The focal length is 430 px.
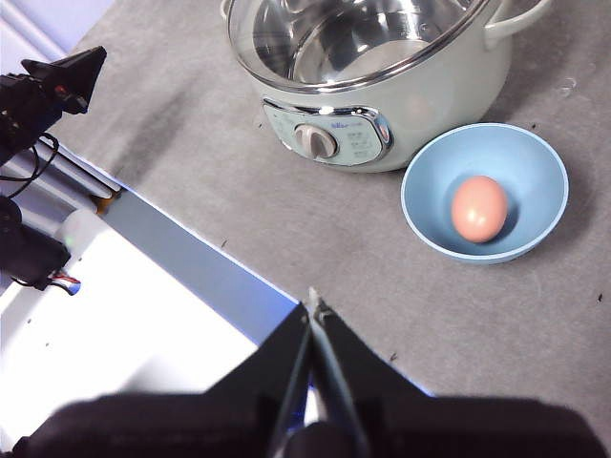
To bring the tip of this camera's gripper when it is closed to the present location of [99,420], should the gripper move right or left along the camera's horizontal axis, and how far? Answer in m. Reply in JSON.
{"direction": "left", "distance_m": 0.026}

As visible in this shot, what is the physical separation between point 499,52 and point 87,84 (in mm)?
415

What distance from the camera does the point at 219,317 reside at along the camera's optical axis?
445 millimetres

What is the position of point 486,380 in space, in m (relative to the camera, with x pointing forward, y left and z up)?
(0.330, -0.132, -0.117)

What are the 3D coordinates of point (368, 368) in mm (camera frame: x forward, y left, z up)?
(89, -11, -29)

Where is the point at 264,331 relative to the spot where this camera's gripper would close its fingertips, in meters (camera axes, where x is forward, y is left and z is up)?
(0.291, 0.047, -0.077)

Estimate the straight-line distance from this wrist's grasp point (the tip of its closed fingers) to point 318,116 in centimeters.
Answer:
23.9

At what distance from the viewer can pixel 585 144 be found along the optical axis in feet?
1.243

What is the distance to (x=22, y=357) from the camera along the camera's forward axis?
0.509 meters

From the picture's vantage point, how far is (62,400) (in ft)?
1.520

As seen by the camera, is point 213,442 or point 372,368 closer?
point 213,442

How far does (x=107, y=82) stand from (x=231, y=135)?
29.0 centimetres

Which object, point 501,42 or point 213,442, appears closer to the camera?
point 213,442

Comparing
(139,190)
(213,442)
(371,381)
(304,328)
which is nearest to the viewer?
(213,442)

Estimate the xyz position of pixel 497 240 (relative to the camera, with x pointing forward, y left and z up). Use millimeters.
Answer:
(356, -152, -11)

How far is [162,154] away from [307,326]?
1.678 feet

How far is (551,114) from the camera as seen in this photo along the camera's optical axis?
401 millimetres

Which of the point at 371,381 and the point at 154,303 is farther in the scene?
the point at 154,303

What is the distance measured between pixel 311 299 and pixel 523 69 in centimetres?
40.9

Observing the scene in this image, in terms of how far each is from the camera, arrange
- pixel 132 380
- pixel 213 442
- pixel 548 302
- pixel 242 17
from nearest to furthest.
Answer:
1. pixel 213 442
2. pixel 548 302
3. pixel 242 17
4. pixel 132 380

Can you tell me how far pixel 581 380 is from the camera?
1.012 feet

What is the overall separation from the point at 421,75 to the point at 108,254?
42.1 centimetres

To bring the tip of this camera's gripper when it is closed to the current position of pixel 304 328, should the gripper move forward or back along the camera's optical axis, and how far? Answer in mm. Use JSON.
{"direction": "back", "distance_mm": 25}

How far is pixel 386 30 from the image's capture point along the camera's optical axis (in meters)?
0.459

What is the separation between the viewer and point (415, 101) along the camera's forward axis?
1.087 ft

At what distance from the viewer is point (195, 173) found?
1.745ft

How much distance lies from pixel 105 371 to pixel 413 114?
40.6 cm
